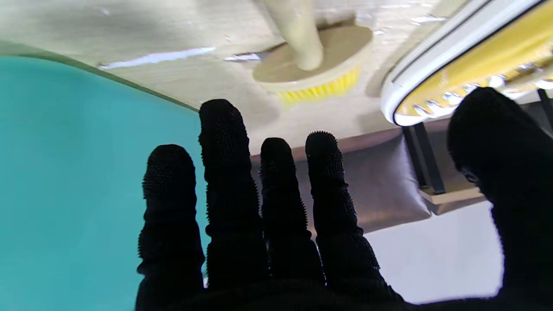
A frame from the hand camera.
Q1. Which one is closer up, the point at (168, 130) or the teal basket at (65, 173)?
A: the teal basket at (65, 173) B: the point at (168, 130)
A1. A

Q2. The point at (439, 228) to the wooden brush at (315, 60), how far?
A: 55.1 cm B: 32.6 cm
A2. A

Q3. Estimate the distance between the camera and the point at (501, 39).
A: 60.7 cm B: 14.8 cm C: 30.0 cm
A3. B

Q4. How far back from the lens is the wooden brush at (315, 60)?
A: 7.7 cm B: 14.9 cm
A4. B

